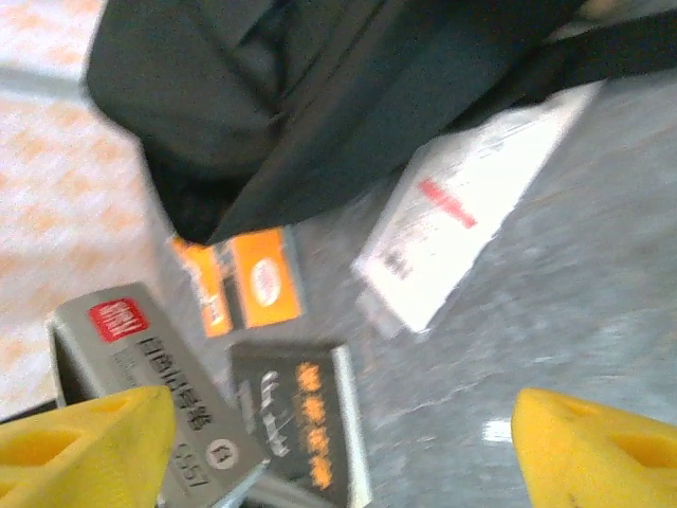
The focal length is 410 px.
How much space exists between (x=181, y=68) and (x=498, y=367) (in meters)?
0.32

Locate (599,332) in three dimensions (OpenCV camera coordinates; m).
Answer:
(0.144, 0.046, 0.231)

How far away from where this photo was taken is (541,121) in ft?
0.78

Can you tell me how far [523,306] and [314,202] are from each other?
6.61 inches

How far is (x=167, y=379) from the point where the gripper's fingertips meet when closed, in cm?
7.2

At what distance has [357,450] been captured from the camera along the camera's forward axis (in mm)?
375

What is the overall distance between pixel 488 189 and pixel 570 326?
96 millimetres

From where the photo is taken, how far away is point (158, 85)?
336 millimetres

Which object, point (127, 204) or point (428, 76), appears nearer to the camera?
point (428, 76)

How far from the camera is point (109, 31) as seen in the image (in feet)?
1.18

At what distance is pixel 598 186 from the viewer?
225 millimetres

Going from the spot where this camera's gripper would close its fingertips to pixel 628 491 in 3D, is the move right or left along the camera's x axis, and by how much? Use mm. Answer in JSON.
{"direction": "right", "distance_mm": 40}

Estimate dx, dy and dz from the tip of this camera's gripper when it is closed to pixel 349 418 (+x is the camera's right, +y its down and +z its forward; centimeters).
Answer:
(0.6, 11.7, 28.1)

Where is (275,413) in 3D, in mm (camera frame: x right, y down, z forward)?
(-74, 180, 456)

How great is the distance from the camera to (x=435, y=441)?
0.32m

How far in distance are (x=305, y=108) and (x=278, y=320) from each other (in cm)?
26.4

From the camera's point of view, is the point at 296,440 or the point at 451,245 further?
the point at 296,440

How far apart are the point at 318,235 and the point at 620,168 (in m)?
0.25

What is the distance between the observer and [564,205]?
0.24m

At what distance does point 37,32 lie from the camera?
0.66 m

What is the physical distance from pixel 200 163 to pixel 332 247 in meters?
0.14

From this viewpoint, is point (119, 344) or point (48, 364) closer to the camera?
point (119, 344)

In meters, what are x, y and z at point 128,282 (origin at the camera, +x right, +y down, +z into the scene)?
(-0.415, 0.061, 0.796)

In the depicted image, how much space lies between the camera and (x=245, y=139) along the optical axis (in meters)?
0.31

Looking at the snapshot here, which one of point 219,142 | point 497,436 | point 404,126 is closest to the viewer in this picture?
point 404,126

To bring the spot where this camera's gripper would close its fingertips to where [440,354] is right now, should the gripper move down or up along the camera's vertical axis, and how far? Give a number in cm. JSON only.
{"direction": "down", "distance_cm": 4.2}

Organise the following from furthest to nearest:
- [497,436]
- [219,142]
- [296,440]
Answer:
[296,440]
[219,142]
[497,436]
